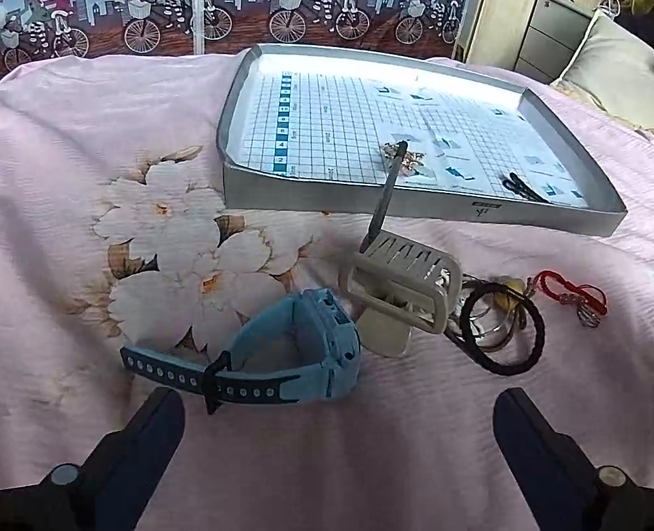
In this image, the depth of point (132, 162) is roughly 10.7 inches.
When point (412, 44) and point (580, 228) are compared by camera distance, the farther is point (412, 44).
Looking at point (429, 305) and point (397, 208), the camera sits closer to point (429, 305).
The photo places point (562, 322) at a depth of 9.2 inches.
The distance between the lens and point (412, 120) is 14.7 inches.
